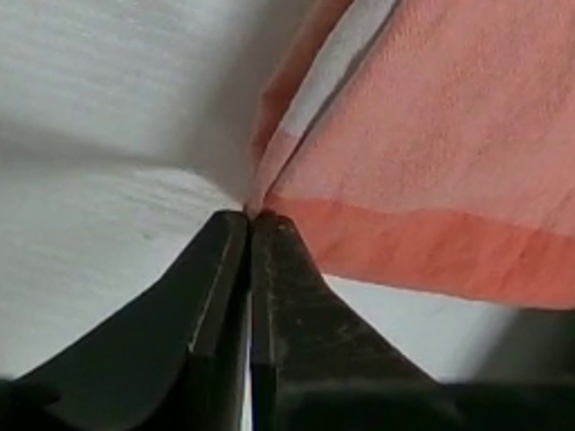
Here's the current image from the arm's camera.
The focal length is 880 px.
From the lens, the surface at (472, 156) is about sixteen centimetres away.
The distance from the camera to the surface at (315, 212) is sixteen centimetres.
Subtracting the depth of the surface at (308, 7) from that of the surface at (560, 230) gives four centimetres.
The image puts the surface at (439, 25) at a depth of fourteen centimetres.
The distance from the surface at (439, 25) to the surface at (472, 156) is three centimetres.
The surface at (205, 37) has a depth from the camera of fourteen centimetres.
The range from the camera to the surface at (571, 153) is seventeen centimetres.
